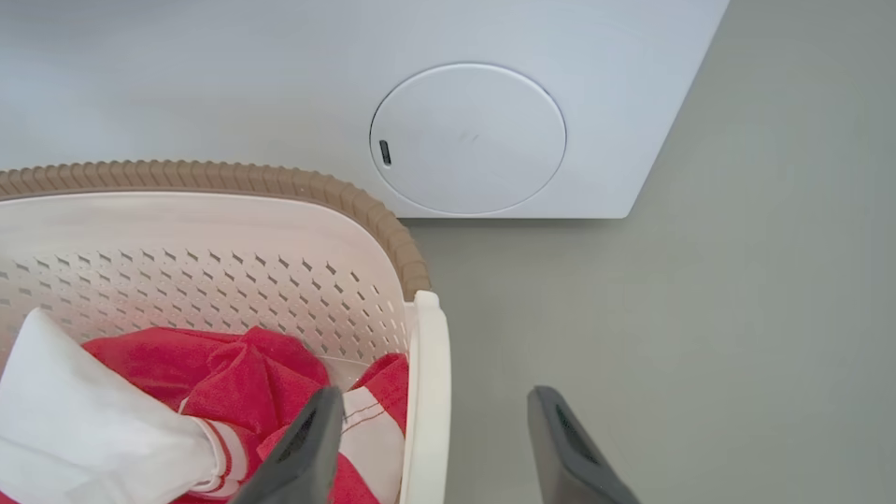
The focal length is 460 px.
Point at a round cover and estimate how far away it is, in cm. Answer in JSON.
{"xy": [469, 139], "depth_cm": 21.7}
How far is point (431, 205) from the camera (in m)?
0.26
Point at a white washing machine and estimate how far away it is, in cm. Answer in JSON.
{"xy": [205, 79], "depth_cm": 18.9}
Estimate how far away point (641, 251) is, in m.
0.33
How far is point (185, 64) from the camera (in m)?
0.18
